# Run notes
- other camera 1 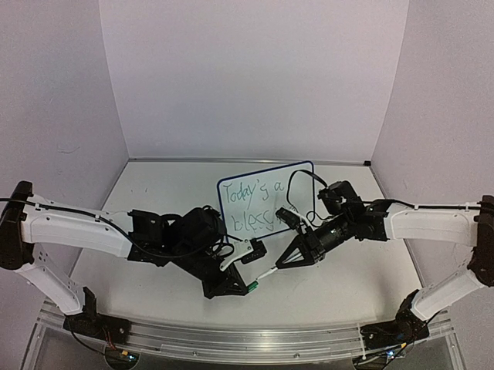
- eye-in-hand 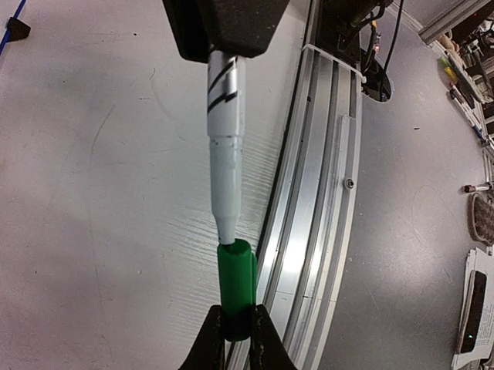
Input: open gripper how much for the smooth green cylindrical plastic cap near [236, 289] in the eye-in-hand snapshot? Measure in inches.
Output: I'd put it at 0.5 in.
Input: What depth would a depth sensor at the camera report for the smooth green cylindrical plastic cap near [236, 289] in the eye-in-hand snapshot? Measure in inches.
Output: I'd say 3.1 in.
